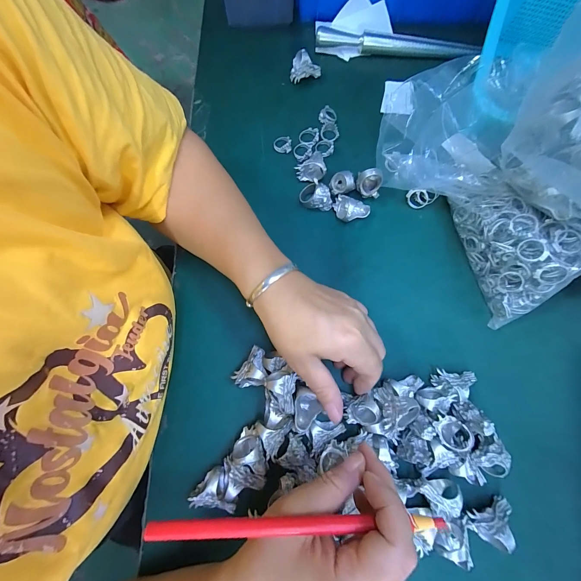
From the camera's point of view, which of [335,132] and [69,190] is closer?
[69,190]

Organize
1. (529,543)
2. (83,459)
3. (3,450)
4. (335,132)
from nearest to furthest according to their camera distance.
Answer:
(3,450) < (83,459) < (529,543) < (335,132)

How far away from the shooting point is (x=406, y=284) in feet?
0.988

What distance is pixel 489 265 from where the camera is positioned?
11.15 inches

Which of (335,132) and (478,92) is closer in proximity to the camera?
(478,92)

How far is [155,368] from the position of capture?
224mm

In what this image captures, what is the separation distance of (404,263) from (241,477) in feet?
0.854

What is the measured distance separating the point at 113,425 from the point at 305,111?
381 mm

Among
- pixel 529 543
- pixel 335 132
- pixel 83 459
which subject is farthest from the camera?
pixel 335 132

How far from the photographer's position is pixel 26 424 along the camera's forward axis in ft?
0.492

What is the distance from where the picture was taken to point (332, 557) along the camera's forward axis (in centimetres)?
15.1

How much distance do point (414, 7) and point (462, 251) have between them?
332 mm

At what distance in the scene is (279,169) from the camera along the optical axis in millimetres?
334

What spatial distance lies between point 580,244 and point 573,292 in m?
0.087

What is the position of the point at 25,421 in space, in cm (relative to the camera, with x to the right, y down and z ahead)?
(-14.2, 7.0, 15.0)

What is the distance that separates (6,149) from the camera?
11.8cm

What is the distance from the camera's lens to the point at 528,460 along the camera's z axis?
0.860ft

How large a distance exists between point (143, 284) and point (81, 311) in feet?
0.181

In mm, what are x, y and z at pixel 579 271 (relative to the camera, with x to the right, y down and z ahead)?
(258, -17, 248)

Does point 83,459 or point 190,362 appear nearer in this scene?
point 83,459

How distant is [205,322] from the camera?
0.283 metres

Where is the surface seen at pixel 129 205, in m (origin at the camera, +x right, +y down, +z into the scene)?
(-0.123, -0.065, 0.213)

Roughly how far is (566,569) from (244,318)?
0.354 metres
